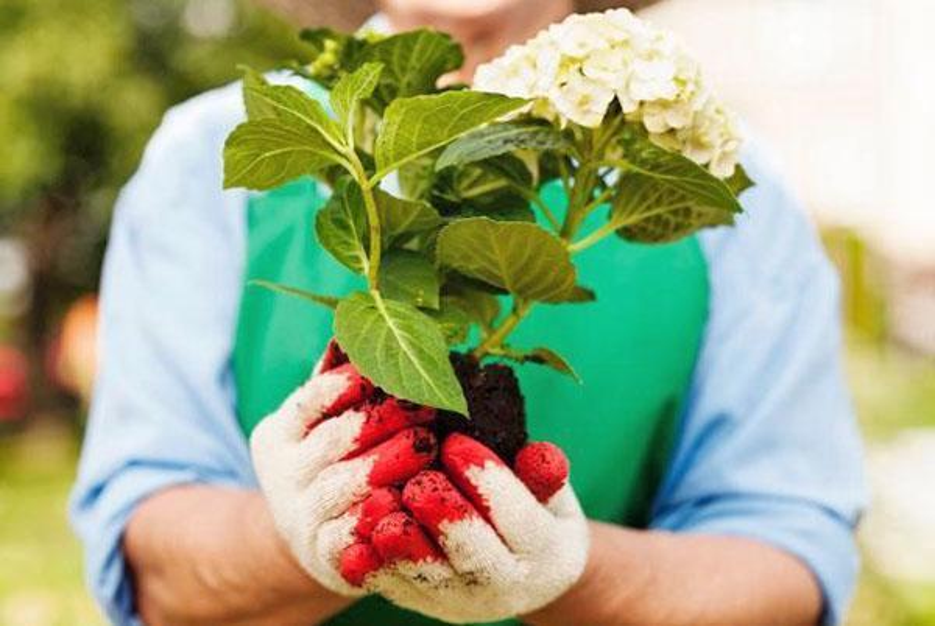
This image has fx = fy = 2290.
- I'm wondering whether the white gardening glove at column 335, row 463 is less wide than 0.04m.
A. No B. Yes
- A
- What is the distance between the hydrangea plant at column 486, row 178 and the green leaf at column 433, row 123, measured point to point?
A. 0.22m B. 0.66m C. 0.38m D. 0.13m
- D
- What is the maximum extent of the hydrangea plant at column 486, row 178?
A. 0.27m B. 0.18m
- A
